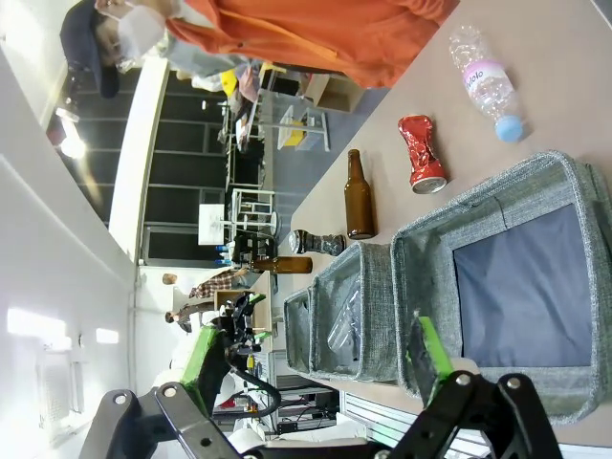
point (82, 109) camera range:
202.9 inches
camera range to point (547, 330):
11.3 inches
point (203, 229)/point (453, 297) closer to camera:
point (453, 297)
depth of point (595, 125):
9.4 inches
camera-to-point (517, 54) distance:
12.8 inches
